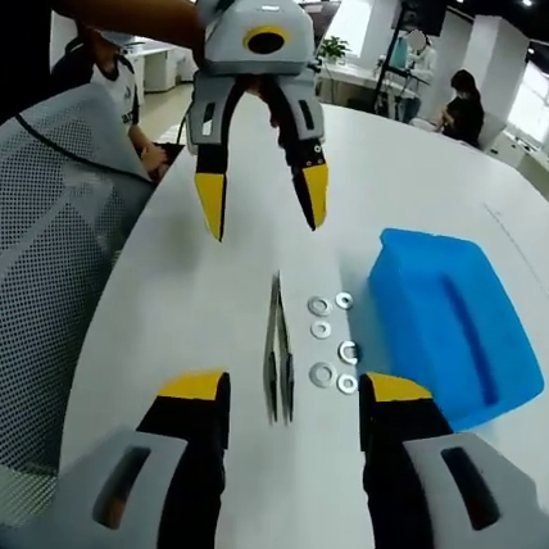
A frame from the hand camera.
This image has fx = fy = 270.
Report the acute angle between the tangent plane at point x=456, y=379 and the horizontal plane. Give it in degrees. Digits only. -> 0
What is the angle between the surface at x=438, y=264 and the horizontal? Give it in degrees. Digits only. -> 85
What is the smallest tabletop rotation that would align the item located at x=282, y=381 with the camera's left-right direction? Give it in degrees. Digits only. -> 88
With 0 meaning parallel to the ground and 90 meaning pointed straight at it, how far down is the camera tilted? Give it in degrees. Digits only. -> 50
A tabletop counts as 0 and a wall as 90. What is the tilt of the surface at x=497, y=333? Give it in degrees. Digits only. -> 85
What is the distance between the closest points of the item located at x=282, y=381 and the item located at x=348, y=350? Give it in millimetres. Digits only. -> 35
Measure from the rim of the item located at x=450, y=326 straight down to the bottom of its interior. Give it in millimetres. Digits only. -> 49
